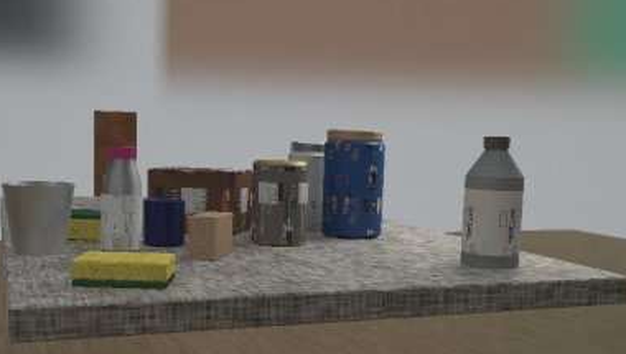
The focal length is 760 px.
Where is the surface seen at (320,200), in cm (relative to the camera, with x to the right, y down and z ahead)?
(1.1, 3.5, 115.1)

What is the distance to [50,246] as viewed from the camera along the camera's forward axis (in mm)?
845

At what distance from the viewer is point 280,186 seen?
0.971 m

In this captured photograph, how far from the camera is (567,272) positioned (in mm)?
861

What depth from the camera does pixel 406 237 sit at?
1116 mm

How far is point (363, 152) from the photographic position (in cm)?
106.2

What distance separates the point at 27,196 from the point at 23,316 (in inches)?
10.09

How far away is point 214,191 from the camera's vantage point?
1.068 meters

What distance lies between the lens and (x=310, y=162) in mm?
1145

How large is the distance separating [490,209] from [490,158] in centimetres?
5.9

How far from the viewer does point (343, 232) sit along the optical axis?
106.9 centimetres

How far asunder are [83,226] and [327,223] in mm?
337

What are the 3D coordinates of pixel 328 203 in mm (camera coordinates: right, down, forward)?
(22, 38, 1083)

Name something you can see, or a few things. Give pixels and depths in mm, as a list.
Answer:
- bottle (493,208): 864 mm
- box (210,236): 846 mm
- cup (38,216): 832 mm

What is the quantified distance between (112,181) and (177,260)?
0.114 meters
